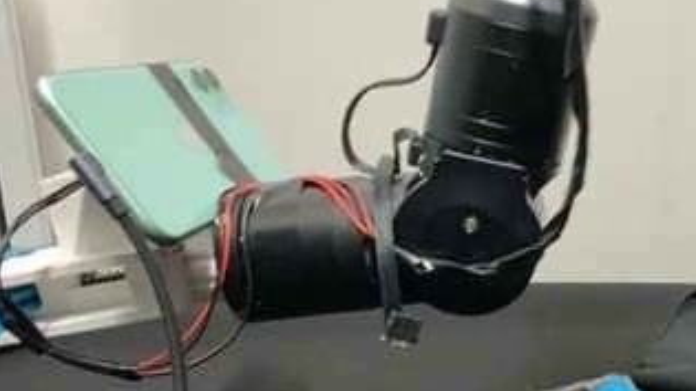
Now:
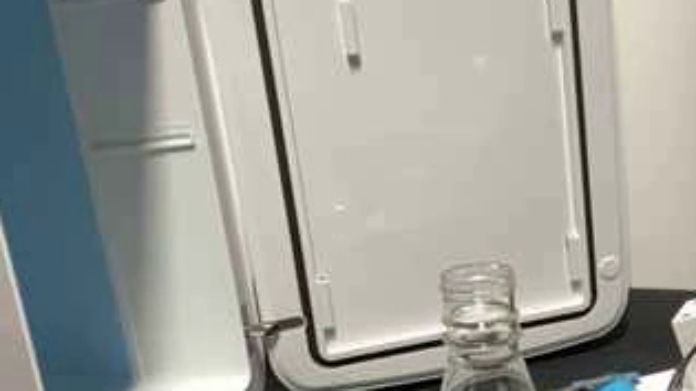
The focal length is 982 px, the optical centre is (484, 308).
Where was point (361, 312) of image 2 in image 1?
out of view
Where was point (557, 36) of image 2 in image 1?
out of view
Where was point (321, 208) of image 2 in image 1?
out of view
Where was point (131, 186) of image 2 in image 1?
out of view
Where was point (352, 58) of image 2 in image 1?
out of view
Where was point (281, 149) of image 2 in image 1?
out of view
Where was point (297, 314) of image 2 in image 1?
out of view
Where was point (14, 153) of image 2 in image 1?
out of view
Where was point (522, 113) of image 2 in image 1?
out of view
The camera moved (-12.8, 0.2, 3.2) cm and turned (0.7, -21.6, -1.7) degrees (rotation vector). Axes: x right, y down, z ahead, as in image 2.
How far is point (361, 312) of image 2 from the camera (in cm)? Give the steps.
Match in image 1: out of view, so can't triangulate
Estimated depth ~ 68.1 cm
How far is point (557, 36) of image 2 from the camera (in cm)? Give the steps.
Match in image 1: out of view, so can't triangulate
Estimated depth ~ 67.6 cm
